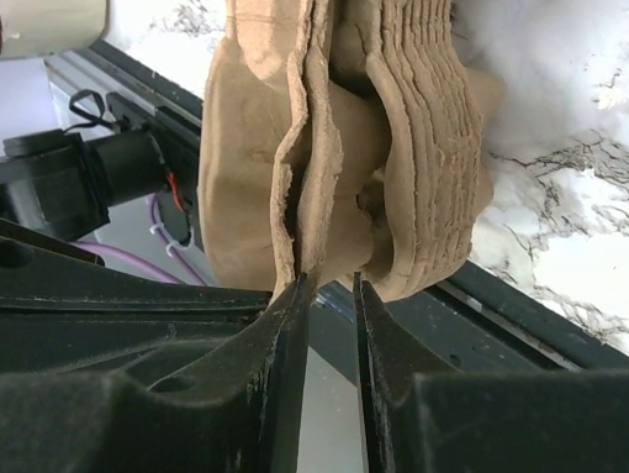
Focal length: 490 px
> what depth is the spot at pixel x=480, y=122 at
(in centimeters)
That's 17.2 centimeters.
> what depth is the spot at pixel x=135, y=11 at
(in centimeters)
That's 42.1 centimeters.
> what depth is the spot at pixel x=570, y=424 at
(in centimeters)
That's 3.1 centimeters.
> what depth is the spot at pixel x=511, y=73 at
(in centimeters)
That's 19.9 centimeters.
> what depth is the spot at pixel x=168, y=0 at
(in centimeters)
That's 37.6 centimeters.
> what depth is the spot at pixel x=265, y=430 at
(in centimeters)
That's 9.2 centimeters.
